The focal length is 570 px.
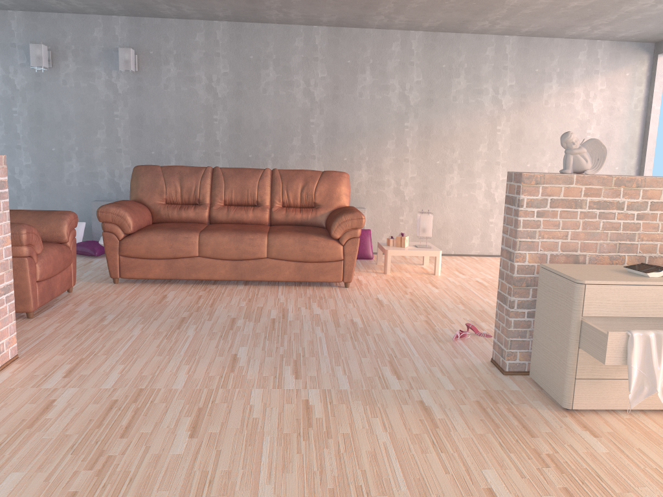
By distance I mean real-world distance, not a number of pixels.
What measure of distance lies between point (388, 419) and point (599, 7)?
14.4ft

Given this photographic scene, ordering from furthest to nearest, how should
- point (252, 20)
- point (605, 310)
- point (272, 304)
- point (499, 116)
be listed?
1. point (499, 116)
2. point (252, 20)
3. point (272, 304)
4. point (605, 310)

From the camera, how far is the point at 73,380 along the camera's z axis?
2.76m

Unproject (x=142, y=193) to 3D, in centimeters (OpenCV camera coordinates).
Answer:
(-174, -51, 530)

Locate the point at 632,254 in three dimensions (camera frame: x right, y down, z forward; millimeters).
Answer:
(1556, 32, 2964)

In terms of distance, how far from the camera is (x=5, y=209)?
2866 millimetres

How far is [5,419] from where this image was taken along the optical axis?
2.35 meters

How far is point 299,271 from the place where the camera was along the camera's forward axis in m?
4.80

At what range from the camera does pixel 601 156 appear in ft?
9.55

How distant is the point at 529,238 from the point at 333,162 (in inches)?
147

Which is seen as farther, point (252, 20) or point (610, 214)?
point (252, 20)

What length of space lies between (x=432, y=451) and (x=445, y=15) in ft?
14.8

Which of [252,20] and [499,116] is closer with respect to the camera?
[252,20]

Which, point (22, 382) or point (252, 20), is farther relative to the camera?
point (252, 20)

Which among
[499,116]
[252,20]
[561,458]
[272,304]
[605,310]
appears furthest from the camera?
[499,116]

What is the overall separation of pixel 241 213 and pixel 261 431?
3.19 m

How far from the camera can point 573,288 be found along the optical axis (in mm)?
2525

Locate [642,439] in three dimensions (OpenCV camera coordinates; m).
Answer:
(1.28, 0.79, 2.37)

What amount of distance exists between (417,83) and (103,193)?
3660 millimetres

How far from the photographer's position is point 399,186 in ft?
21.3

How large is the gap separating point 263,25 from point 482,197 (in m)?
3.07

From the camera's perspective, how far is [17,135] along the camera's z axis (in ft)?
20.1

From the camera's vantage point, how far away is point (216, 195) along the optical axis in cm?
534
